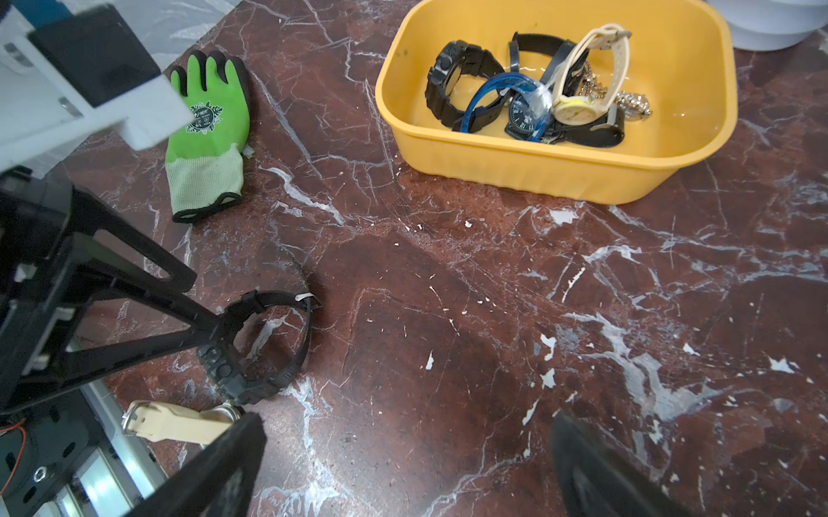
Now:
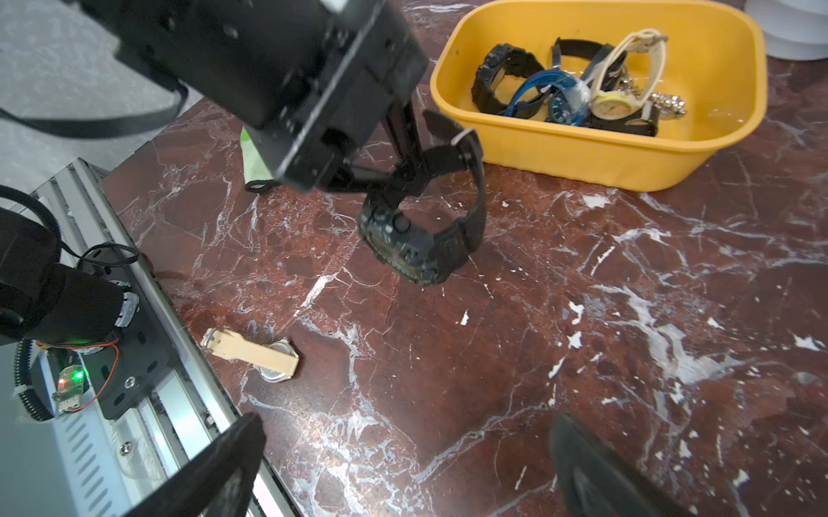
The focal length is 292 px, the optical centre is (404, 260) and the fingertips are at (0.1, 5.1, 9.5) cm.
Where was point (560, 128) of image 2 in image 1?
[522, 145]
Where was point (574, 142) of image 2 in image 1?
[537, 158]
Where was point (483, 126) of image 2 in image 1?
[437, 142]
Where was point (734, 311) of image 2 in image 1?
[708, 335]
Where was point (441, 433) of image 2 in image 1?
[409, 500]
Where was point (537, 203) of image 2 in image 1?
[503, 222]
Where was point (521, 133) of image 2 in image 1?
[479, 149]
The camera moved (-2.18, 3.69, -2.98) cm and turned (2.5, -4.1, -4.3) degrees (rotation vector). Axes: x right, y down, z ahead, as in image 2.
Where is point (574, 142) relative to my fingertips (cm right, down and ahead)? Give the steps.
Match in image 1: (537, 158)
Lens distortion: small
Without the rotation = (537, 158) rotated by (-2.5, 4.1, 4.3) degrees = (568, 180)
Parallax in y = 180 - 142 = 38 px
Pixels from centre = 180 - 260 = -80 px
Depth = (focal length * move down - pixels from centre * move ahead) / parallax = (292 * 3.69 - (-80) * (-2.98)) / 38 = (1077.48 - 238.4) / 38 = 839.08 / 38 = 22.1 cm
Right of the camera ≈ 12.8 cm
Down from the camera ≈ -8.4 cm
Offset = (right, down, depth) - fingertips = (12.8, -8.4, 22.1) - (0.1, 5.1, 9.5) = (12.7, -13.5, 12.6) cm
Between the fingers? no
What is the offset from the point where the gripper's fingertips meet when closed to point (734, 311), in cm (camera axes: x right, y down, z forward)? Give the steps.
Match in image 1: (708, 335)
Lens distortion: small
Without the rotation = (708, 335) rotated by (-2.5, 4.1, 4.3) degrees = (752, 381)
Parallax in y = 381 - 311 = 70 px
Pixels from centre = 381 - 260 = 121 px
Depth = (focal length * move down - pixels from centre * move ahead) / parallax = (292 * 3.69 - 121 * (-2.98)) / 70 = (1077.48 - (-360.58)) / 70 = 1438.06 / 70 = 20.5 cm
Right of the camera ≈ 23.2 cm
Down from the camera ≈ 3.4 cm
Offset = (right, down, depth) - fingertips = (23.2, 3.4, 20.5) - (0.1, 5.1, 9.5) = (23.1, -1.7, 11.0) cm
Between the fingers? no
